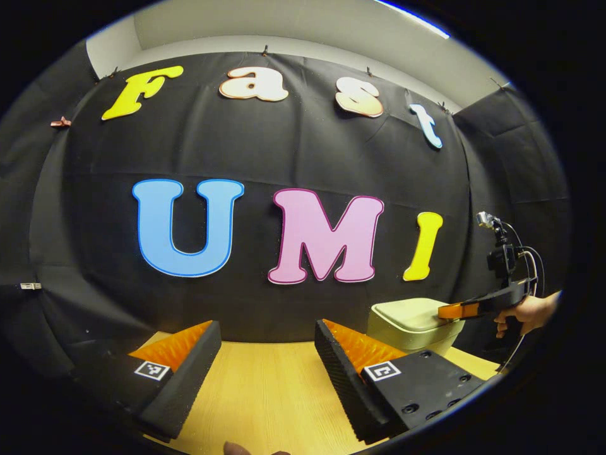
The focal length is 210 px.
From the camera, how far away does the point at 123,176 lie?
0.429m

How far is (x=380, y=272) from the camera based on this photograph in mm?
642

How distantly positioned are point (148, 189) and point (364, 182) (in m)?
0.669

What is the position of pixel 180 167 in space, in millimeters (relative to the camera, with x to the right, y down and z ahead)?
(-344, -203, 484)

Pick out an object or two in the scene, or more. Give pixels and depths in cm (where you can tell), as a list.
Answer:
- pale cream garbage bin (410, 323): 31.2 cm
- light wooden table (264, 392)

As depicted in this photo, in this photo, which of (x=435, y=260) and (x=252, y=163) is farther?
(x=435, y=260)

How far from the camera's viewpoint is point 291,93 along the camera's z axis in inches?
22.45

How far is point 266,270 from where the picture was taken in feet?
1.816

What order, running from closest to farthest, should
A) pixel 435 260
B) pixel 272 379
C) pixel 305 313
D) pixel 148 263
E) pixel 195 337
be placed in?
pixel 195 337 → pixel 272 379 → pixel 148 263 → pixel 305 313 → pixel 435 260

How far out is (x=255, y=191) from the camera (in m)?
0.541

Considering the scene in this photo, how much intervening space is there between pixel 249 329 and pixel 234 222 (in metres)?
0.401

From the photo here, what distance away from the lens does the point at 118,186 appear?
0.425 metres

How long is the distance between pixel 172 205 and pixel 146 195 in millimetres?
99

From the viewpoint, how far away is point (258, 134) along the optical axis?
542 millimetres

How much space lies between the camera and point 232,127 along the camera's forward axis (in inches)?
20.59

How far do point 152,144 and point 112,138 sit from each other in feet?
0.685

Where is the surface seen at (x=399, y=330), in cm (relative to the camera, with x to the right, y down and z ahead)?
(19.5, 21.4, 30.7)

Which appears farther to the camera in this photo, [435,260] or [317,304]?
[435,260]
